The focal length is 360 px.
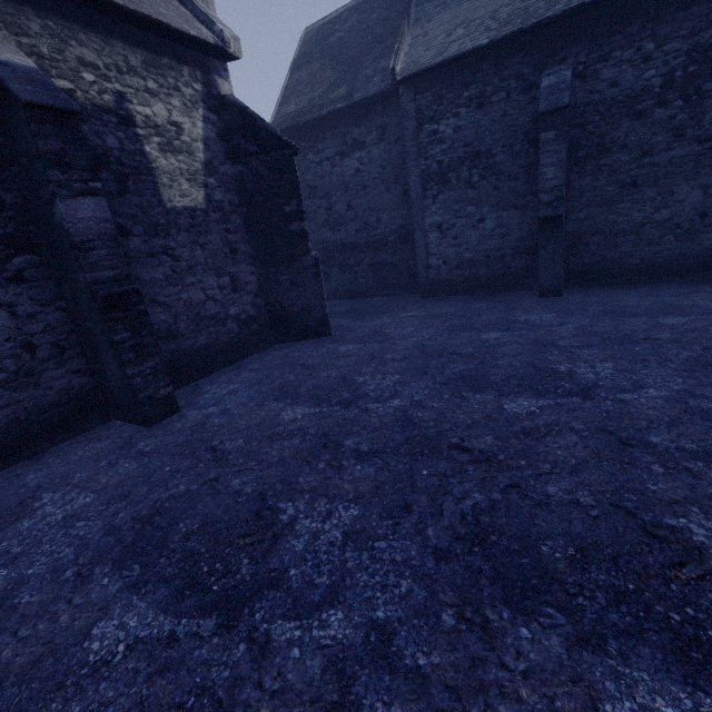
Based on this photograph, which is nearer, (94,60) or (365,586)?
(365,586)

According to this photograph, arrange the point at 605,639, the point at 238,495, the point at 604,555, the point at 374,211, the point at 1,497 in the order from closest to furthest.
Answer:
the point at 605,639 < the point at 604,555 < the point at 238,495 < the point at 1,497 < the point at 374,211

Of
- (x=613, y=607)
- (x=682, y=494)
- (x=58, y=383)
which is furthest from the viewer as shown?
(x=58, y=383)

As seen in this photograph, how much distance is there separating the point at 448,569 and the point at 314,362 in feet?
19.0

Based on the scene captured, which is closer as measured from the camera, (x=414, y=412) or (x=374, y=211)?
(x=414, y=412)

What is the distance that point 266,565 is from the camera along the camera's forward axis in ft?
9.72

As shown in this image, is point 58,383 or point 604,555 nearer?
point 604,555

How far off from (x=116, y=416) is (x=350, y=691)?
6.30 m

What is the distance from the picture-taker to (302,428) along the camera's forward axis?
5.13 metres

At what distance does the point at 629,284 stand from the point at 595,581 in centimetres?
1060

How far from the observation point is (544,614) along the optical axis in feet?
7.44

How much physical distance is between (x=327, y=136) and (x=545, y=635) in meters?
15.7

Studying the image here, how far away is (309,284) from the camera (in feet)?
31.7

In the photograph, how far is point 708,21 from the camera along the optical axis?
7.93m

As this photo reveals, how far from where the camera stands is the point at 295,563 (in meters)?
2.94

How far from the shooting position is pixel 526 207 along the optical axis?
10.8 meters

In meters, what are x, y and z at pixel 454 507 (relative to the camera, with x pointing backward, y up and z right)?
(-3.24, -1.38, 0.90)

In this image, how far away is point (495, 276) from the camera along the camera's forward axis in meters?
11.9

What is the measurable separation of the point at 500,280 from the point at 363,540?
10.9m

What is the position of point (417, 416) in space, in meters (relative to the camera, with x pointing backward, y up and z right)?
(-4.94, -0.84, 0.86)

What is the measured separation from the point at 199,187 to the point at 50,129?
10.7 ft

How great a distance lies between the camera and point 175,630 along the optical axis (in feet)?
8.38

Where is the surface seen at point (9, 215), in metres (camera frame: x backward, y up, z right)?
(-5.35, 2.11, -5.21)
